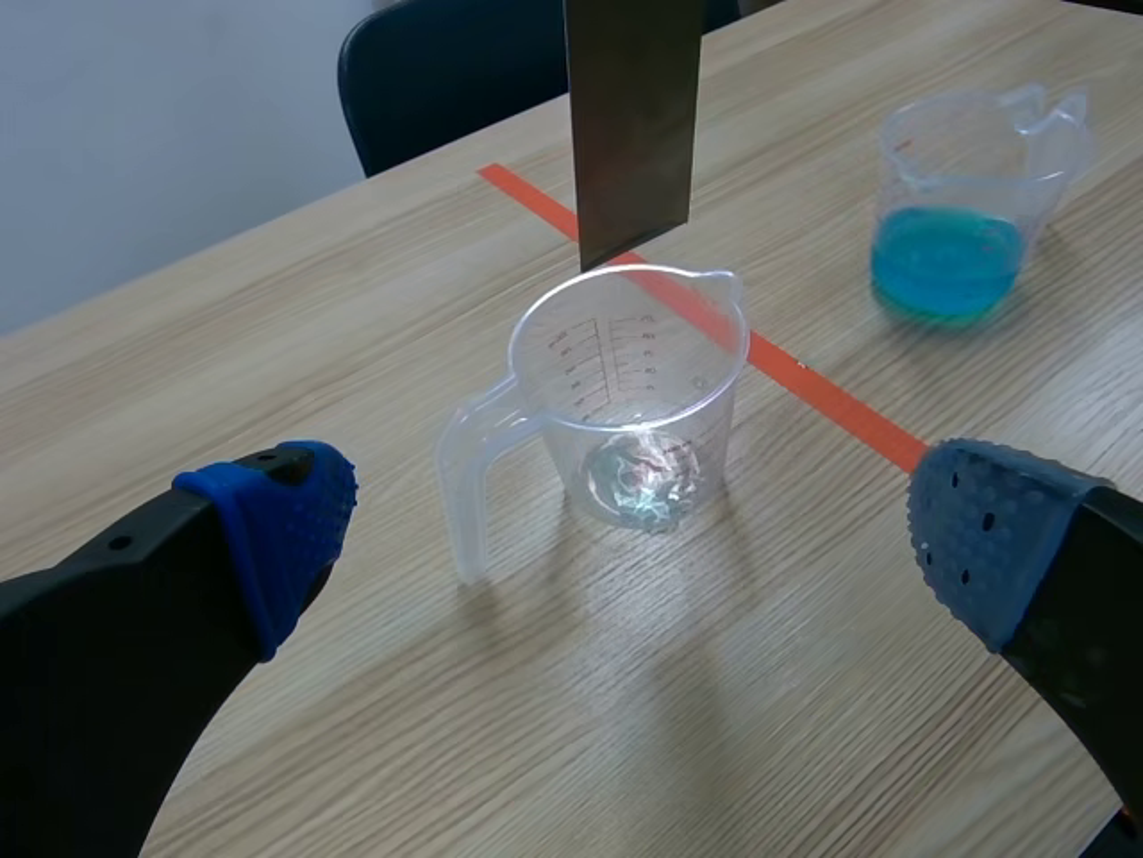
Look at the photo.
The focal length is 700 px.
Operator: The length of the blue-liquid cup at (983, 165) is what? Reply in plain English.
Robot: The object referred to as the blue-liquid cup at (983, 165) is roughly 11.8cm long.
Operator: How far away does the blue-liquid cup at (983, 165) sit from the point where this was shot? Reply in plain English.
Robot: The z-distance from the camera to the blue-liquid cup at (983, 165) is 38.6cm.
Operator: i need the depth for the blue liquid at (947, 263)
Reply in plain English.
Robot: The estimated depth of the blue liquid at (947, 263) from the camera is 36.0cm.
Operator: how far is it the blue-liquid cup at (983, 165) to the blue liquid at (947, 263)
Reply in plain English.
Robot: The actual distance between the blue-liquid cup at (983, 165) and the blue liquid at (947, 263) is close to 7.5cm.
